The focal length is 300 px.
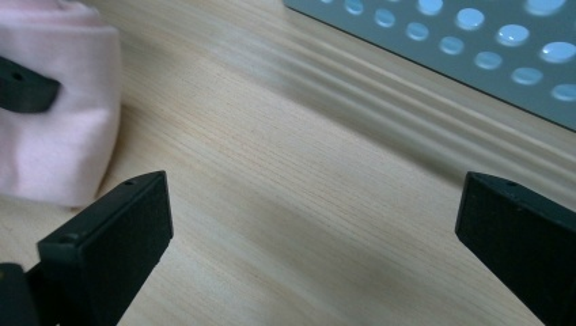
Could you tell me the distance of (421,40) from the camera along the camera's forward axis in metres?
0.127

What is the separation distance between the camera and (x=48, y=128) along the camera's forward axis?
0.131 m

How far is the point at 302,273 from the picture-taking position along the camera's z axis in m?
0.127

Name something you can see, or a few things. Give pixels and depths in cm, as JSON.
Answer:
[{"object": "blue basket", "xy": [476, 46], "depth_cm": 11.5}]

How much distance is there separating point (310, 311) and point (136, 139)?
4.66 inches

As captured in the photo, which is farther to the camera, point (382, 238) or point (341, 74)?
point (341, 74)

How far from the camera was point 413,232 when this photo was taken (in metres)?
0.126

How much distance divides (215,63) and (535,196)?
0.146 metres

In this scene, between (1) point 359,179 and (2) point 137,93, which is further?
(2) point 137,93

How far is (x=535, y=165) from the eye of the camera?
0.417ft

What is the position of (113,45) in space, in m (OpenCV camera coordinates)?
(-0.075, -0.050, 0.126)

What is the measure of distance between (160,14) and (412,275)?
0.189m

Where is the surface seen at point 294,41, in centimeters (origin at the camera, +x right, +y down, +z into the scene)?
(0.3, -6.4, 15.6)

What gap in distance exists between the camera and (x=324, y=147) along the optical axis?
0.458ft

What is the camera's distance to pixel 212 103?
152 mm

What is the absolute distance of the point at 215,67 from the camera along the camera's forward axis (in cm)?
15.8

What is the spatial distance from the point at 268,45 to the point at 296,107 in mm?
40
